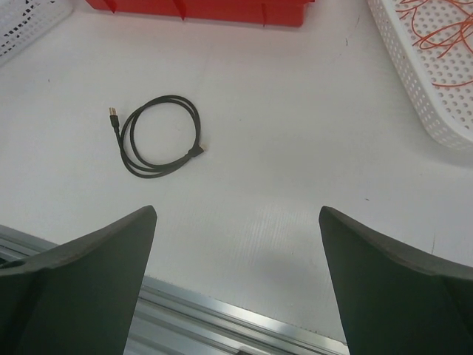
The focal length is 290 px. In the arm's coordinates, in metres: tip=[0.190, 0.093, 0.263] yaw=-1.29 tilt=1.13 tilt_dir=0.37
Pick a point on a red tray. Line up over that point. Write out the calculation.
Red tray: at (286, 12)
Spot straight below the gripper: (274, 232)
Error right in the image ≈ 0.030 m
Error up in the image ≈ 0.325 m
Image right, in the arm's axes = (cos(yaw), sin(yaw)) = (cos(-1.29), sin(-1.29)) = (0.277, -0.961)
Image up, in the arm's axes = (-sin(yaw), cos(yaw)) = (0.961, 0.277)
Move = error right × image right + error up × image up = 0.030 × (0.277, -0.961) + 0.325 × (0.961, 0.277) = (0.321, 0.061) m
New position = tip + move = (0.190, 0.093) + (0.321, 0.061) = (0.511, 0.154) m
Distance to move = √(0.321² + 0.061²) = 0.327 m
Already lined up (within 0.02 m)? 0.327 ≥ 0.02, so no
